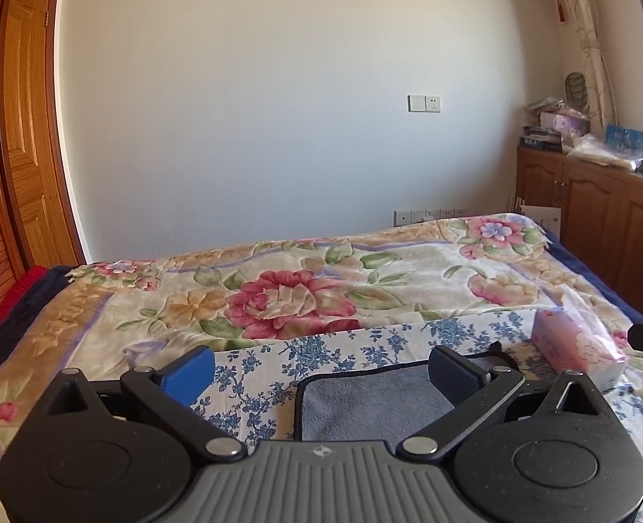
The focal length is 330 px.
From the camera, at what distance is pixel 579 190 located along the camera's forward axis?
1084 millimetres

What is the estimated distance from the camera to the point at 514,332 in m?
0.449

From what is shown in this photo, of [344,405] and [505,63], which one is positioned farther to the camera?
[505,63]

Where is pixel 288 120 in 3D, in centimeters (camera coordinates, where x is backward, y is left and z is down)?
(-138.0, 14.5, -62.2)

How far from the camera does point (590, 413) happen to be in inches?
2.48

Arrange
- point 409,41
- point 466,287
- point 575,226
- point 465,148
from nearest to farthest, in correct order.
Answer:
point 466,287 → point 575,226 → point 409,41 → point 465,148

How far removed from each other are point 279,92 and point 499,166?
3.802ft

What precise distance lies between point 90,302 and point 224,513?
0.740 m

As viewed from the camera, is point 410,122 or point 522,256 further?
point 410,122

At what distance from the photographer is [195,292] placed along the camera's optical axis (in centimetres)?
68.9

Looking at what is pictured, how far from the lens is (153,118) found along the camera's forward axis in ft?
4.253

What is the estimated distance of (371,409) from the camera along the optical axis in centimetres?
34.2

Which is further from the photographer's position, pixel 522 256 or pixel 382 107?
pixel 382 107

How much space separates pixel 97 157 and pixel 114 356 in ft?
4.324

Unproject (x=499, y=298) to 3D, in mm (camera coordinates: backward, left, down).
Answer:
(-571, -341, 69)

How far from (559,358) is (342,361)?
0.984 feet

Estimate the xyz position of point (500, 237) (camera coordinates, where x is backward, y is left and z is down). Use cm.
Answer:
(-80.9, -48.2, -6.8)

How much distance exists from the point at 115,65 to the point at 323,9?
1000mm

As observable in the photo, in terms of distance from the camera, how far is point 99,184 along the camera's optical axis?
137.9cm

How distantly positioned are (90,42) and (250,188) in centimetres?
117.9

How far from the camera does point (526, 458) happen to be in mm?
49

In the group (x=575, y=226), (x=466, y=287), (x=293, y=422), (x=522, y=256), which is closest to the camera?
(x=293, y=422)

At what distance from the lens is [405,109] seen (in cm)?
139.5
